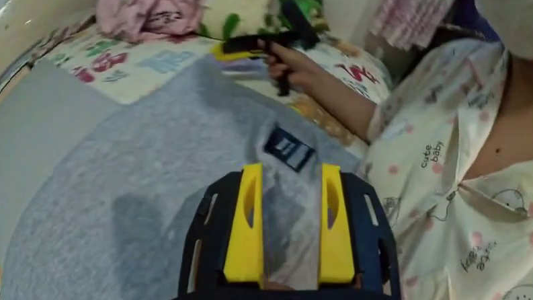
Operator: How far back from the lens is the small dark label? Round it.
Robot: 14 inches.
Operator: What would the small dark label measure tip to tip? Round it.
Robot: 3 inches.
